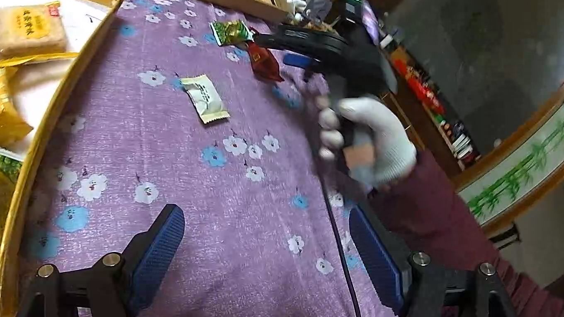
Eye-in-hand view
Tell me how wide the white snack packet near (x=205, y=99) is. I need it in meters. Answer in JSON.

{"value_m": 0.03}

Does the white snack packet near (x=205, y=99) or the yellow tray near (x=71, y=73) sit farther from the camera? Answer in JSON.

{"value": "white snack packet"}

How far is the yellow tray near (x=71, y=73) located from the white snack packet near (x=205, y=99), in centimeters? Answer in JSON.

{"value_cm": 13}

